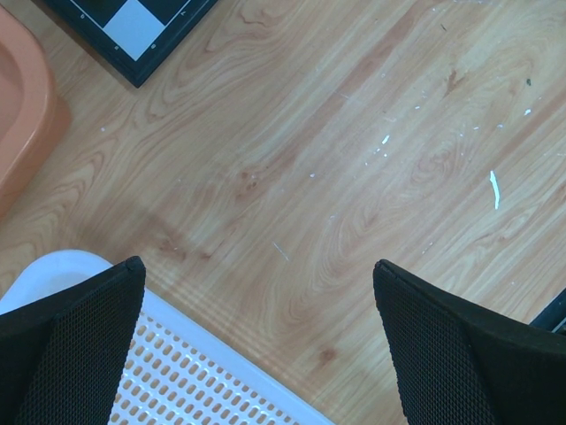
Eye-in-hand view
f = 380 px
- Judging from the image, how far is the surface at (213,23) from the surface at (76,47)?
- 0.12 m
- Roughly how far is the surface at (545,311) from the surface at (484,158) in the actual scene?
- 0.15 m
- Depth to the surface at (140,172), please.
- 0.32 m
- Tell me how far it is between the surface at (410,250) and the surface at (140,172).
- 0.25 m
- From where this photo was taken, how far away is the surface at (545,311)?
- 0.36 m
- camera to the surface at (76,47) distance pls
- 0.31 m
